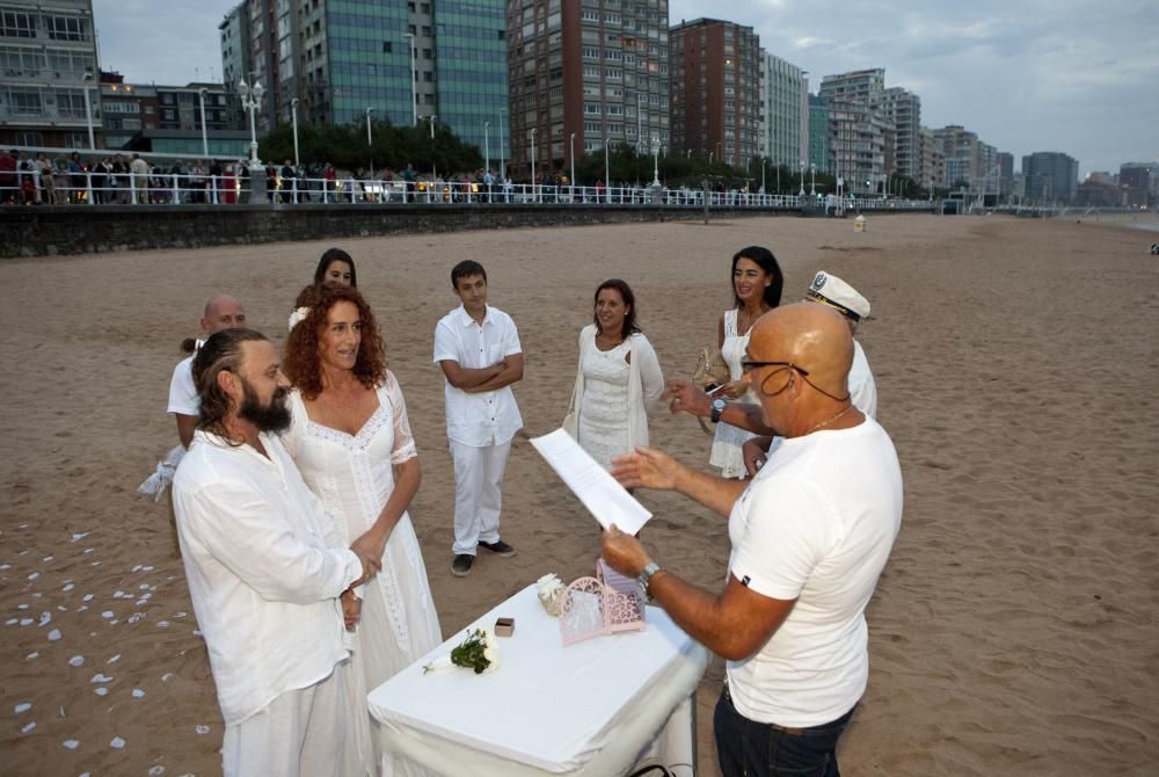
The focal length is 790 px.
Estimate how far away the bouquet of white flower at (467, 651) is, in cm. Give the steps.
Edge pixels: (423, 664), (497, 666)
Actual span ~ 24.3 cm
Span in pixels = sqrt((497 - 423)**2 + (666 - 664)**2) = 74 px
Distance = focal length * actual span / span in pixels = 790 * 24.3 / 74 = 259.4 cm
